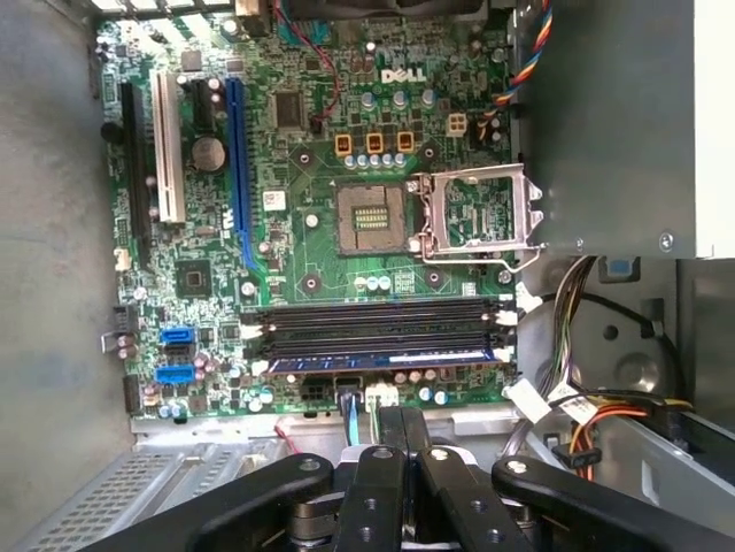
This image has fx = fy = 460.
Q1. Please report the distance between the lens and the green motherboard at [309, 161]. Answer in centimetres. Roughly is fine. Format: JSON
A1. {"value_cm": 27}

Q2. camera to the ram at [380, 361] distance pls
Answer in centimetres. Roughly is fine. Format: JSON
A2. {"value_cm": 26}

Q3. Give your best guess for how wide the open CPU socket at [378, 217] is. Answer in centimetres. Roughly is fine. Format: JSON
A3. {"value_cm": 4}

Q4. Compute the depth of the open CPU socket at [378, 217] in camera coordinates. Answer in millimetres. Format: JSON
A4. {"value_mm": 275}

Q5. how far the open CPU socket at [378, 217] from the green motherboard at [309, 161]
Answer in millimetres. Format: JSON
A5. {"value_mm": 54}

